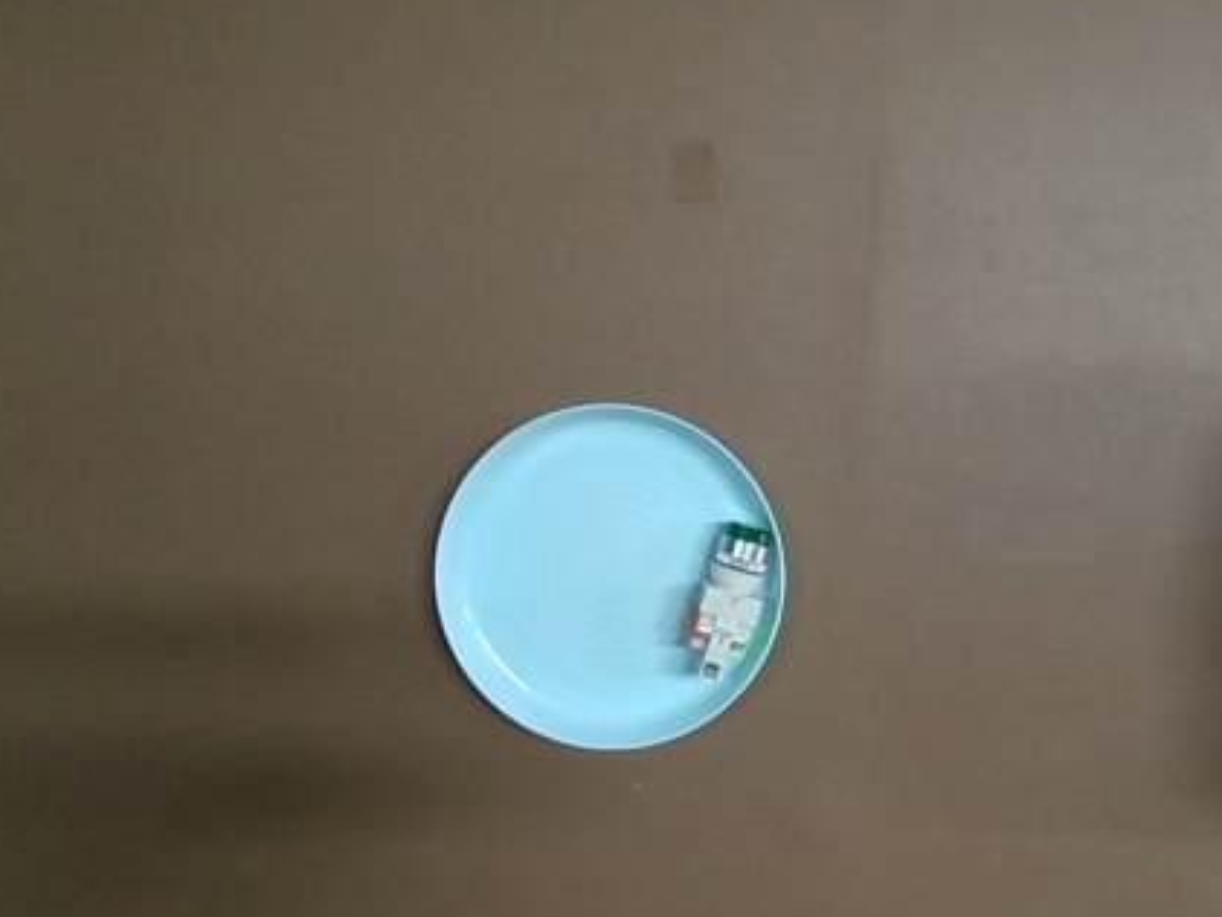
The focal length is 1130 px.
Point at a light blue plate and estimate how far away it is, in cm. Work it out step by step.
Location: (576, 544)
Edge pixels: (436, 576), (782, 576)
Span in the image = 782 - 436 = 346 px
True span ~ 18.2 cm
Depth = focal length * true span / span in the image = 1130 * 18.2 / 346 = 59.4 cm
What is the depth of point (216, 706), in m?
0.617
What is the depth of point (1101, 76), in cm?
56.3
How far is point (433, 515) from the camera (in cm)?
60.0
